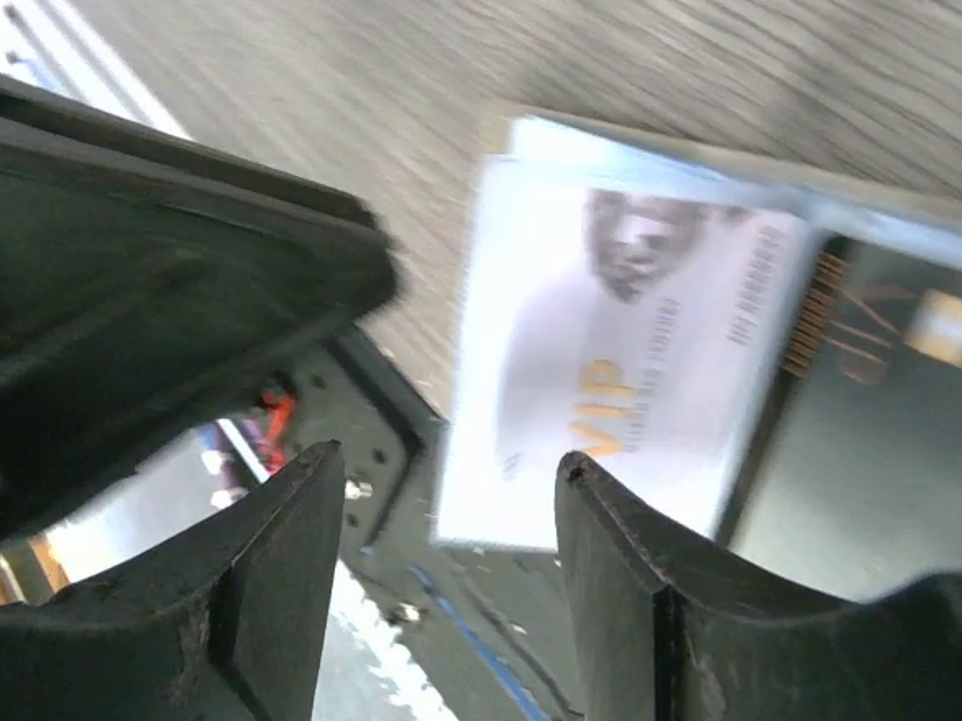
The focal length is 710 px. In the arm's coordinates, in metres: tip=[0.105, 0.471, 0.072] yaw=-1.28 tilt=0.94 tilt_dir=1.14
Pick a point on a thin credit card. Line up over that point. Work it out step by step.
Thin credit card: pixel (959, 383)
Spot straight below the gripper: (606, 397)
Gap right in the image ≈ 0.077 m
Gap up in the image ≈ 0.022 m
Image right, in the arm's axes = (cos(yaw), sin(yaw)) = (cos(-1.28), sin(-1.28)) = (0.287, -0.958)
Image up, in the arm's axes = (-sin(yaw), cos(yaw)) = (0.958, 0.287)
Move = gap right · image right + gap up · image up = 0.077 · (0.287, -0.958) + 0.022 · (0.958, 0.287) = (0.043, -0.067) m
Goal = tip + move = (0.105, 0.471) + (0.043, -0.067) = (0.148, 0.404) m
Length of the move = √(0.043² + (-0.067)²) = 0.080 m
Lined up before moving (within 0.02 m)? 0.080 ≥ 0.02, so no
